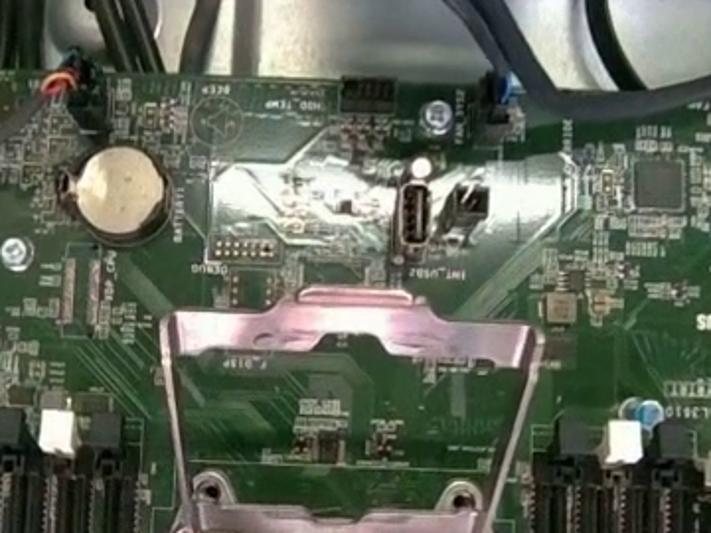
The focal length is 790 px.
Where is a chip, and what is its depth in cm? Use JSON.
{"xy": [658, 178], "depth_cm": 17.9}
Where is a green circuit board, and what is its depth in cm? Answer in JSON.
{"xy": [601, 241], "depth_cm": 17.8}
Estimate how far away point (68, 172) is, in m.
0.172
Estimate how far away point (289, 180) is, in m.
0.179
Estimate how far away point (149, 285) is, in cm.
17.7
